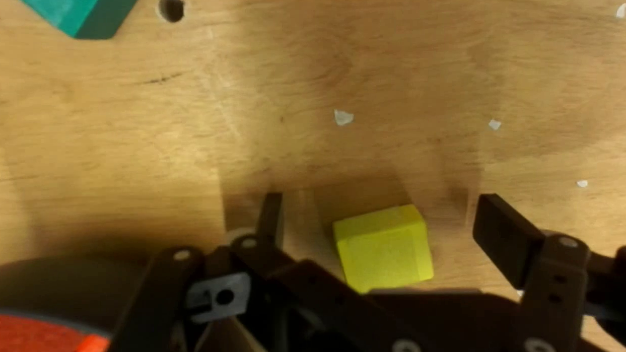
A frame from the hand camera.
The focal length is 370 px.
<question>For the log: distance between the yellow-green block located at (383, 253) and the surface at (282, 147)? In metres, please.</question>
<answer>~0.060 metres</answer>
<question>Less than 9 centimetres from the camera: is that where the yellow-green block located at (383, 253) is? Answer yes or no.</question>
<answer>no</answer>
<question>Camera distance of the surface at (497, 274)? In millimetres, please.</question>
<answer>~176 millimetres</answer>
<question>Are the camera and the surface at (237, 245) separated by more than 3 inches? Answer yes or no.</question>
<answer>yes</answer>
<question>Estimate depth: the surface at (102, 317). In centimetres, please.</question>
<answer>~11.8 centimetres</answer>
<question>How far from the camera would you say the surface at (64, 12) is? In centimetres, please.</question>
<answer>~11.5 centimetres</answer>
